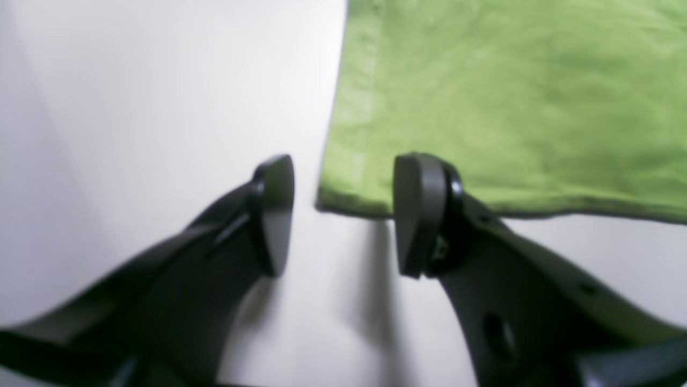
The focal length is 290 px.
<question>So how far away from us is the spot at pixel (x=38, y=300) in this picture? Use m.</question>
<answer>about 0.129 m</answer>
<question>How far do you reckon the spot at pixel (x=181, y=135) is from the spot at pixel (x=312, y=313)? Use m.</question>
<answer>about 0.103 m</answer>
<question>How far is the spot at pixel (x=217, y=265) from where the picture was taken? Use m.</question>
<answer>about 0.072 m</answer>
